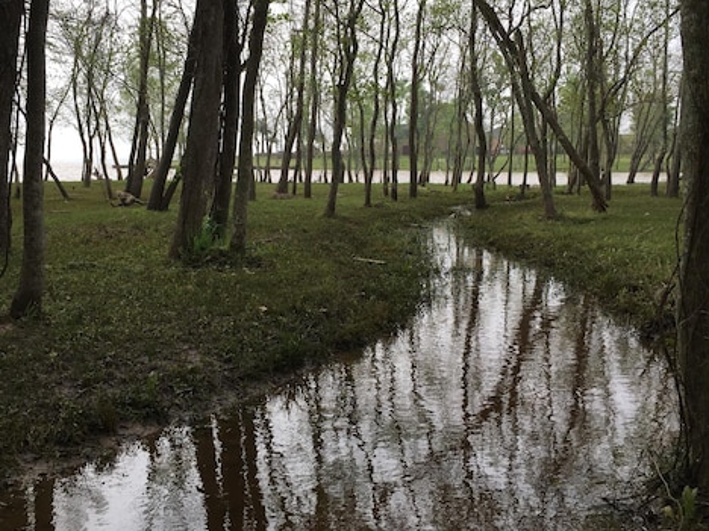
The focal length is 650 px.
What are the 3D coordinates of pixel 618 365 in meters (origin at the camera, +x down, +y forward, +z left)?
(1.29, 8.54, -3.40)

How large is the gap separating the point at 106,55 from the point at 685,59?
38588 mm

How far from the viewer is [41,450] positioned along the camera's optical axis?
5.69 meters

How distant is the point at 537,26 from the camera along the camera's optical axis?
3803 cm

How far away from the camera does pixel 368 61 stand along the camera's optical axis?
3920 centimetres

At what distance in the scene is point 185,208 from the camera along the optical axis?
42.0 feet

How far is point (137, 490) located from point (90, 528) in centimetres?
60

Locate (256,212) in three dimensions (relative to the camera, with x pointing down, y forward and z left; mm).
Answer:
(-1907, 23431, 3531)

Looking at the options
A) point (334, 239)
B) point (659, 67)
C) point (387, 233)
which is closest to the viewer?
point (334, 239)

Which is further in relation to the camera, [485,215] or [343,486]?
[485,215]

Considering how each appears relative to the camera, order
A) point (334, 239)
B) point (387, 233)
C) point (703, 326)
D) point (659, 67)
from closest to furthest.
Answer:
point (703, 326)
point (334, 239)
point (387, 233)
point (659, 67)

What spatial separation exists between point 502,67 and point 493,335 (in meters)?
33.9

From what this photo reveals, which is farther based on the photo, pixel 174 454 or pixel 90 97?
pixel 90 97

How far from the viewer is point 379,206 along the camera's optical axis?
28.5 meters

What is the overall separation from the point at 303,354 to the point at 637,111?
4918 centimetres

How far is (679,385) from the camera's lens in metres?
4.55

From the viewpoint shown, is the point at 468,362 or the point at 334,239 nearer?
the point at 468,362

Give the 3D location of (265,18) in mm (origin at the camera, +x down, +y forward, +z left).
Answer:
(-5187, 13711, 1868)

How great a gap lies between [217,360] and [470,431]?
3193 mm

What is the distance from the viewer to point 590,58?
25.4 m

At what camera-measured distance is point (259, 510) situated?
4.89 meters

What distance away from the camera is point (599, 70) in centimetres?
2949

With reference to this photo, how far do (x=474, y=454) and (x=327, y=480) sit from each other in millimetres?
1397
